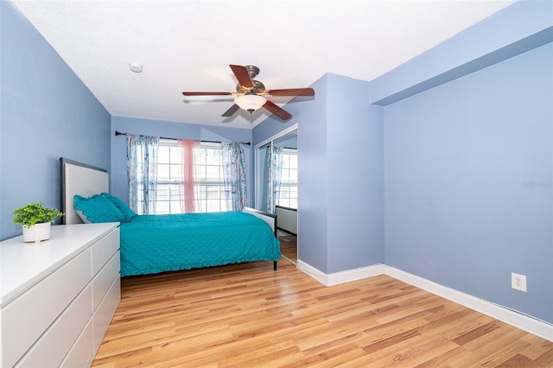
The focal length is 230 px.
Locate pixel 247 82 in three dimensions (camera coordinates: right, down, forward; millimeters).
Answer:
(-256, -899, 2059)

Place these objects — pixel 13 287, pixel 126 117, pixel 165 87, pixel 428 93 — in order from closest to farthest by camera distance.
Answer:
pixel 13 287
pixel 428 93
pixel 165 87
pixel 126 117

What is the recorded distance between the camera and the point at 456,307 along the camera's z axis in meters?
2.14

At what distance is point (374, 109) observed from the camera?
2967 mm

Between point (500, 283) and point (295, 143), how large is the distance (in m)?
3.85

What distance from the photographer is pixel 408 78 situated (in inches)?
97.1

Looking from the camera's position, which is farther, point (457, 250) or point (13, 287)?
point (457, 250)

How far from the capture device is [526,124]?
5.97ft

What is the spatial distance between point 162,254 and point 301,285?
5.20 feet

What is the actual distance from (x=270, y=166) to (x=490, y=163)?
10.7 ft

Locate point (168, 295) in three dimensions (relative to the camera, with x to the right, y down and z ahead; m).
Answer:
(-1.13, 1.16, 2.43)

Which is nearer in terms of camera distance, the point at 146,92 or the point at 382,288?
the point at 382,288

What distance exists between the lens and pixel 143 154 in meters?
4.39

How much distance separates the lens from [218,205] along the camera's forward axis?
497 centimetres

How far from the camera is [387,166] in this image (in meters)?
2.98

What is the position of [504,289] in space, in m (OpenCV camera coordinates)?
(1.89, 0.88, 1.93)

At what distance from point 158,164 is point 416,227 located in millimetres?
4460

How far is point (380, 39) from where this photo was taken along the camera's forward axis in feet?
6.87

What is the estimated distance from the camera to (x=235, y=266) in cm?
326

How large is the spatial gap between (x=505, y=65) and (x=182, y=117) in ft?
14.3

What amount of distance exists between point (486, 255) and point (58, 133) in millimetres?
4116

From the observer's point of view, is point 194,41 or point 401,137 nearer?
point 194,41

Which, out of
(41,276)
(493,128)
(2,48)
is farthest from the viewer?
(493,128)
